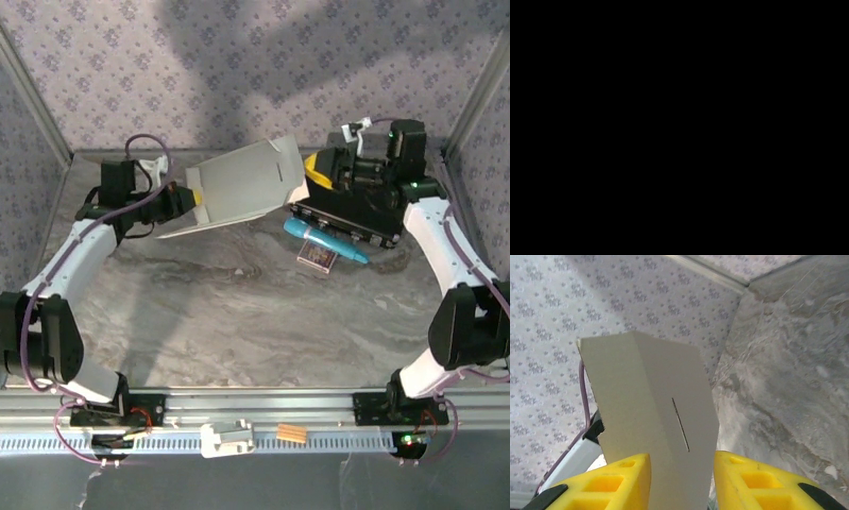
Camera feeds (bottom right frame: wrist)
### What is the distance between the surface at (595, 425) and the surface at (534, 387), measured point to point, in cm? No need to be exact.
roughly 46 cm

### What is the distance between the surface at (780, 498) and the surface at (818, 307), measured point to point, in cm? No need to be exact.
roughly 51 cm

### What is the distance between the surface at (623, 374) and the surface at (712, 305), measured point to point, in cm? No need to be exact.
roughly 76 cm

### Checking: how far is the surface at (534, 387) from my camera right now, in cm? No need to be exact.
roughly 71 cm

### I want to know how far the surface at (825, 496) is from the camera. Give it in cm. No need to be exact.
roughly 6 cm

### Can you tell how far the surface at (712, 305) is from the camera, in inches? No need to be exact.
roughly 32 in

